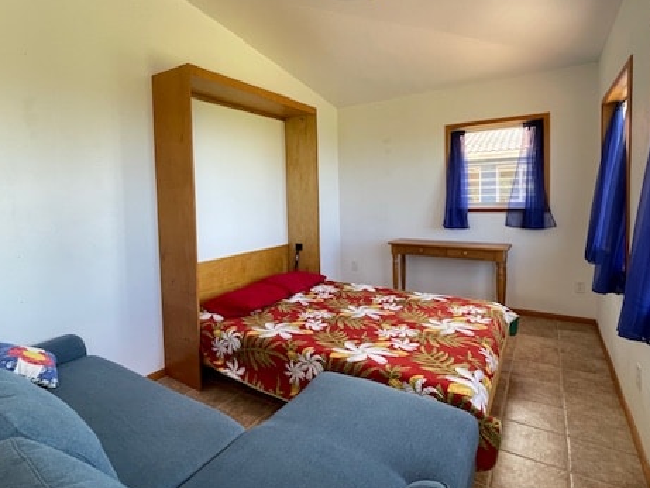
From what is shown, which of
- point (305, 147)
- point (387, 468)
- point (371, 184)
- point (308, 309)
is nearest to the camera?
point (387, 468)

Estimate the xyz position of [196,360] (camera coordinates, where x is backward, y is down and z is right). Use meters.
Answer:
(-2.55, 0.77, -0.87)

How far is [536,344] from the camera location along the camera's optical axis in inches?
131

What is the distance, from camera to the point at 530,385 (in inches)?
105

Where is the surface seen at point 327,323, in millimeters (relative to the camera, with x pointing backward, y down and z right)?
(-2595, 521, 6)

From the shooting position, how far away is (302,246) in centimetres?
396

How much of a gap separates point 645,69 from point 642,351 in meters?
1.36

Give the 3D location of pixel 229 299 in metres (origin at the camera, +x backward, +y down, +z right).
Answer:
(-2.84, 0.41, -0.73)

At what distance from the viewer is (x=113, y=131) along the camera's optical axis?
2314 mm

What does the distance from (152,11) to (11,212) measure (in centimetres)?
161

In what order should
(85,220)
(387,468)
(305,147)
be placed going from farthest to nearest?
1. (305,147)
2. (85,220)
3. (387,468)

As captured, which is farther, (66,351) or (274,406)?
(274,406)

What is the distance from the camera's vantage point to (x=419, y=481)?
1147 millimetres

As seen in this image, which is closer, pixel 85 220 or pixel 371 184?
pixel 85 220

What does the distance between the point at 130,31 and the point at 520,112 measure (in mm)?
3518

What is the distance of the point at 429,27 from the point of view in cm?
276

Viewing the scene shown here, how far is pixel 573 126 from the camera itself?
3.59 meters

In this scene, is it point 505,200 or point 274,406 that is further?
point 505,200

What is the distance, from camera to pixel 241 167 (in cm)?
337

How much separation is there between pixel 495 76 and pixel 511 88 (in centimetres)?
19

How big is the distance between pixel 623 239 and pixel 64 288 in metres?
3.24

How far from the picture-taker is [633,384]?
7.21 ft

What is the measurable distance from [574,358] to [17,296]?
372cm
